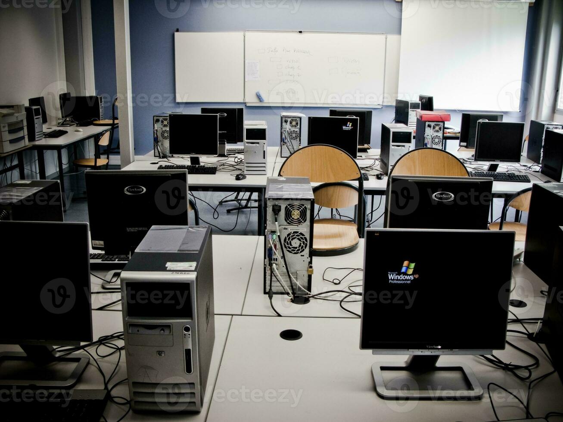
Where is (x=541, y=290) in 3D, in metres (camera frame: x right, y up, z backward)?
(1.05, -0.32, -1.93)

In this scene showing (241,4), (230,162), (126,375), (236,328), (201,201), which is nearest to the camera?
(126,375)

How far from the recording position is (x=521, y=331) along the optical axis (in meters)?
1.64

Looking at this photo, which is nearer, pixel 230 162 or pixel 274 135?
pixel 230 162

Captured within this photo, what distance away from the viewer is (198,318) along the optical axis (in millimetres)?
1168

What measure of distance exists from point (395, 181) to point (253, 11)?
5.55 metres

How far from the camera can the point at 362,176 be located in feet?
10.4

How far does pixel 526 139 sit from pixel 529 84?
1631mm

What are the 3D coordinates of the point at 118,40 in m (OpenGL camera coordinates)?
(-1.52, 1.58, -4.46)

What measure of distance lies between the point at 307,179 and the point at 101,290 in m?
0.95

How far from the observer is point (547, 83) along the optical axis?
6.73 meters

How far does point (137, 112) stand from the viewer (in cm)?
716

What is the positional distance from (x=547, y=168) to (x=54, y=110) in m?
5.99

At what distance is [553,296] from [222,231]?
3.52 metres

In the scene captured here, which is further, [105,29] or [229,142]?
[105,29]

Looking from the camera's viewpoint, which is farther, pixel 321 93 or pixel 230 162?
pixel 321 93

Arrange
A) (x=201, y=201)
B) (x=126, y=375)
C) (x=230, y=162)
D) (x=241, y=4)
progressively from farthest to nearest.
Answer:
(x=241, y=4) → (x=201, y=201) → (x=230, y=162) → (x=126, y=375)

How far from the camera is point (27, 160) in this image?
595 cm

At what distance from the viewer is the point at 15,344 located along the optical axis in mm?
1452

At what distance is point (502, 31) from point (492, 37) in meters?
0.16

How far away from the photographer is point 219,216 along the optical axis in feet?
16.8

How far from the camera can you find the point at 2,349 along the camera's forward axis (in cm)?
150

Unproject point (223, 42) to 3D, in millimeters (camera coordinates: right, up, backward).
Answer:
(-826, 2395, -6809)
